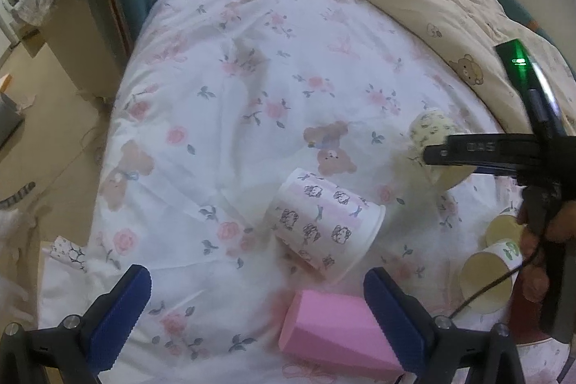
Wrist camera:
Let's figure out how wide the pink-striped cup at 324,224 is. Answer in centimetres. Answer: About 7 cm across.
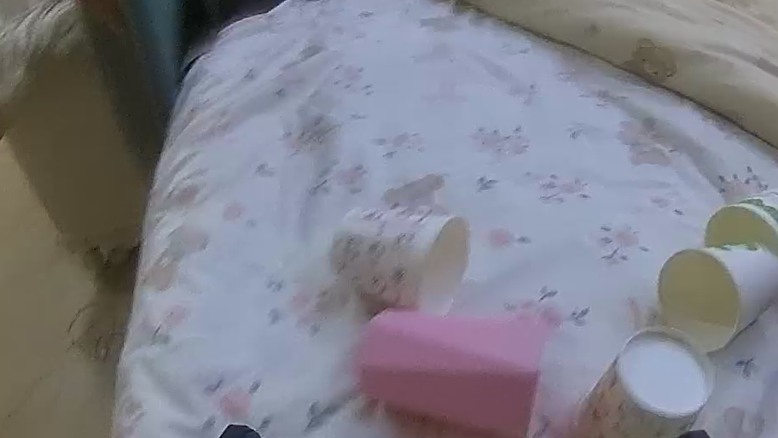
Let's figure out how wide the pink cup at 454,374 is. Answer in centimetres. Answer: About 6 cm across.
